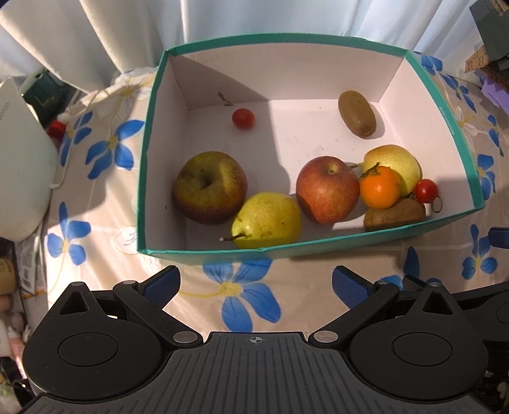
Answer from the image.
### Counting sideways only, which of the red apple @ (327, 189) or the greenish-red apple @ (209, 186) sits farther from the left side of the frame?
the red apple

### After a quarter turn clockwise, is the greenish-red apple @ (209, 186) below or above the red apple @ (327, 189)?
above

